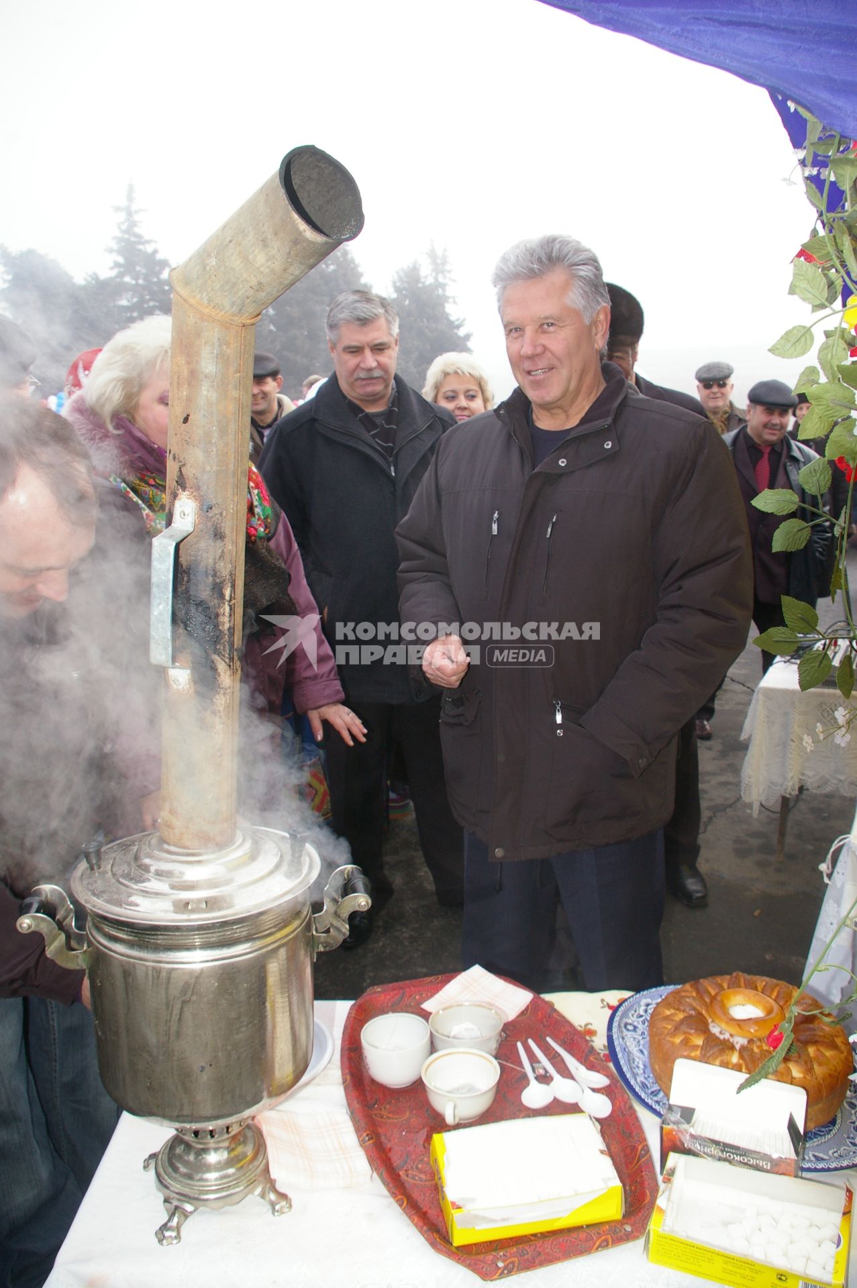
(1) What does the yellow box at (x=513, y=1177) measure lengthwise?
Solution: About 16.9 centimeters
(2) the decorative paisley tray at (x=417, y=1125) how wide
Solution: About 36.9 centimeters
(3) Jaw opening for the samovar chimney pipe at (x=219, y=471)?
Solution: About 6.5 centimeters
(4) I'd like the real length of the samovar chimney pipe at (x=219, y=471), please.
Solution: About 58.2 centimeters
